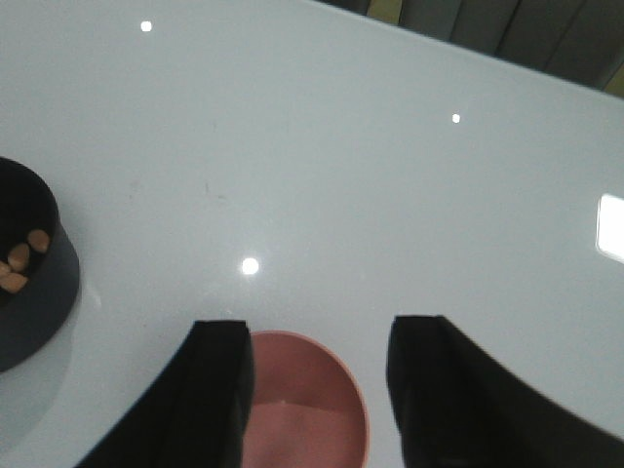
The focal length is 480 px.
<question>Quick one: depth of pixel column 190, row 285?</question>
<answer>It's about 17.6 in away.</answer>
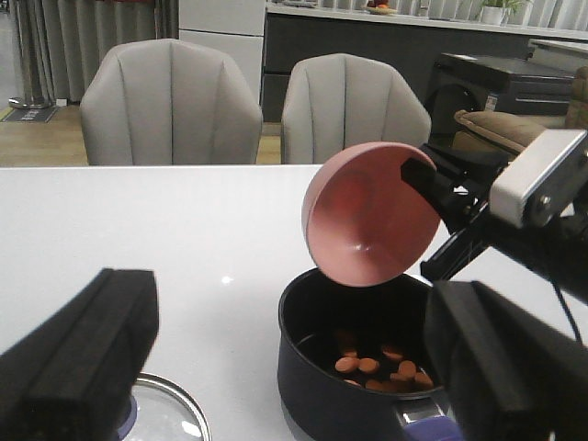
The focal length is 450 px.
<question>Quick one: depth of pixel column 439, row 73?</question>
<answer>It's about 94.1 in away.</answer>
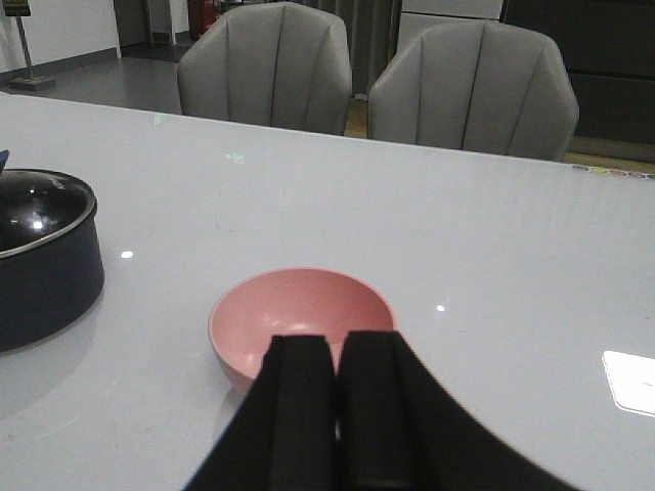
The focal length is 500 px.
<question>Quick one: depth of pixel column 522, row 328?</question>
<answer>It's about 18.0 in away.</answer>
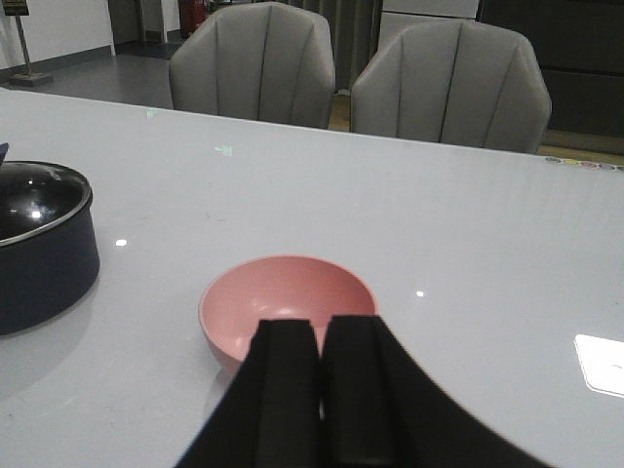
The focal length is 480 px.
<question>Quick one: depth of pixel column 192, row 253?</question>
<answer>It's about 20.5 in away.</answer>
